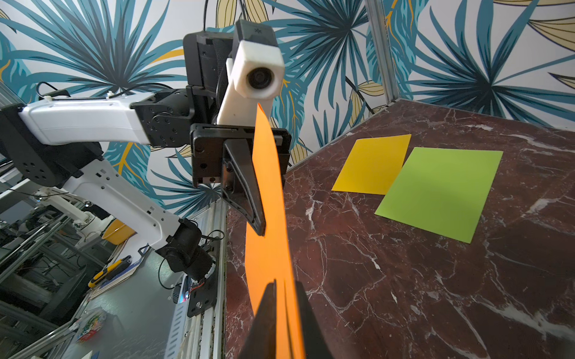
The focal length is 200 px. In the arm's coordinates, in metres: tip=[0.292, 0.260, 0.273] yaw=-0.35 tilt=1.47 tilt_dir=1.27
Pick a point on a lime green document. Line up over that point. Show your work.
Lime green document: at (436, 196)
Going straight down, the gripper lands at: (283, 292)
Offset right in the image ~ 0.202 m
Offset up in the image ~ 0.252 m
Image right, in the arm's axes = (cos(yaw), sin(yaw)) = (cos(-0.35), sin(-0.35)) = (0.939, -0.343)
Image up, in the arm's axes = (-sin(yaw), cos(yaw)) = (0.343, 0.939)
Move = offset right * image right + offset up * image up = 0.202 * (0.939, -0.343) + 0.252 * (0.343, 0.939) = (0.276, 0.167) m
Target = tip + move = (0.292, 0.260) + (0.276, 0.167) = (0.568, 0.427) m
Distance to move = sqrt(0.276**2 + 0.167**2) = 0.323 m
Lined up before moving (within 0.02 m)? 0.323 >= 0.02, so no
